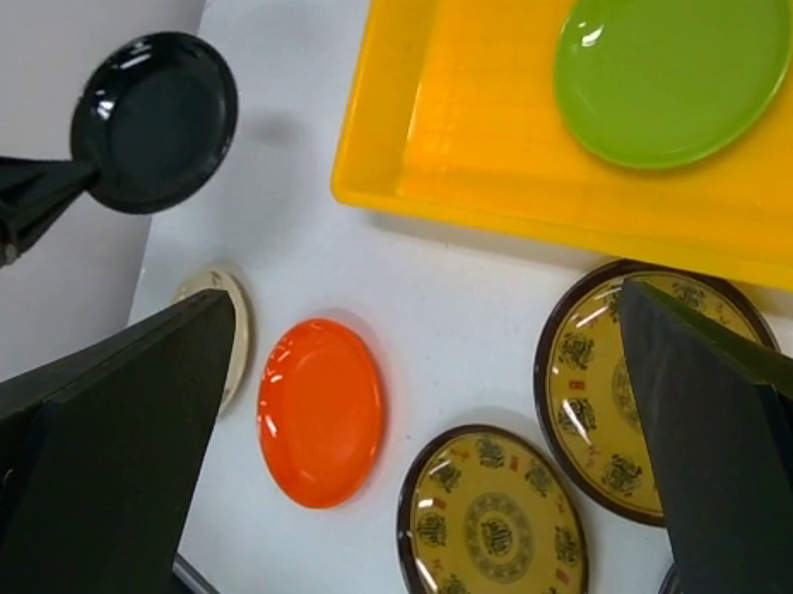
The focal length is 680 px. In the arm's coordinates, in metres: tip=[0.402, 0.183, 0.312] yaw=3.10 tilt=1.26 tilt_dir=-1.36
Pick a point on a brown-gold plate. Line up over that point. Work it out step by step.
Brown-gold plate: pixel (585, 400)
Going straight down, the gripper lands at: (764, 365)
Error right in the image ~ -0.107 m
Error up in the image ~ -0.015 m
Image right, in the arm's axes = (cos(yaw), sin(yaw)) = (cos(3.10), sin(3.10)) = (-0.999, 0.042)
Image up, in the arm's axes = (-sin(yaw), cos(yaw)) = (-0.042, -0.999)
Move = error right * image right + error up * image up = -0.107 * (-0.999, 0.042) + (-0.015) * (-0.042, -0.999) = (0.108, 0.010) m
Goal = tip + move = (0.402, 0.183) + (0.108, 0.010) = (0.510, 0.193) m
Length of the move = sqrt(0.108**2 + 0.010**2) = 0.108 m
Already lined up (within 0.02 m)? 0.108 >= 0.02, so no
